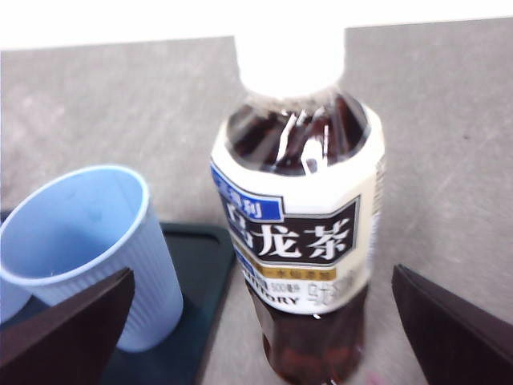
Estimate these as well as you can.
Please say if the dark bottle seen at (297, 233) is on the left or right of the tool.
Answer: right
how far up or down should you move the gripper, in its own frame, to line up on the dark bottle seen at (297, 233)?
Answer: up 17 millimetres
Let me know the depth of the dark bottle seen at (297, 233).
Answer: 117 millimetres
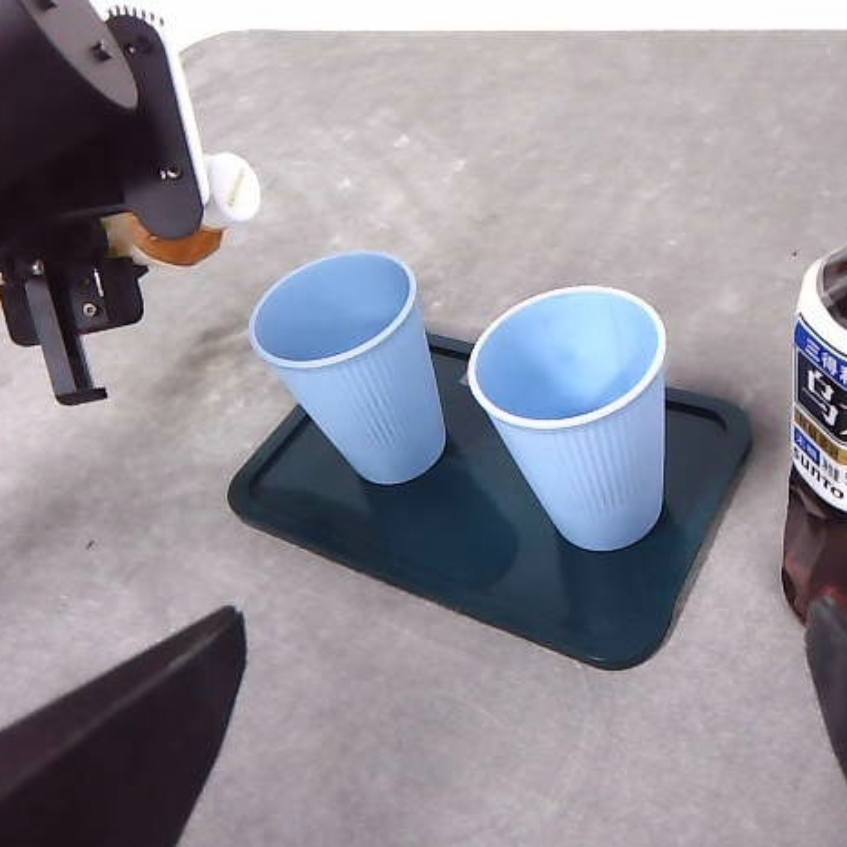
Please say if the tray seen at (473, 544) is on the left or right of the tool.
Answer: left
Let me know the depth of the tray seen at (473, 544).
Answer: 415 millimetres
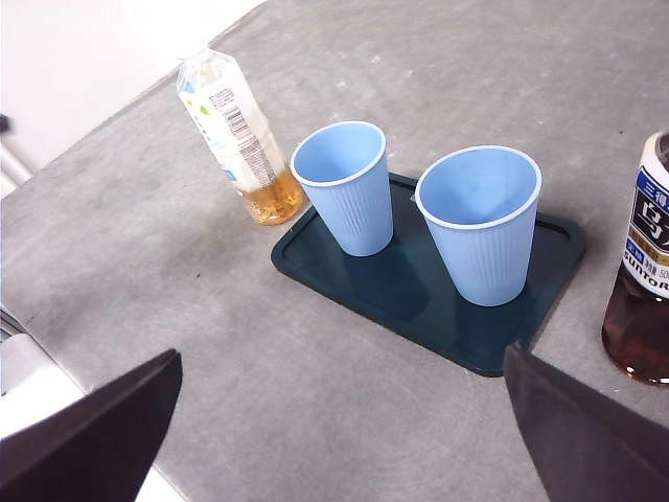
Please say if the dark bottle seen at (640, 272) is on the left or right of the tool.
Answer: right
Let me know the depth of the dark bottle seen at (640, 272).
Answer: 250 millimetres
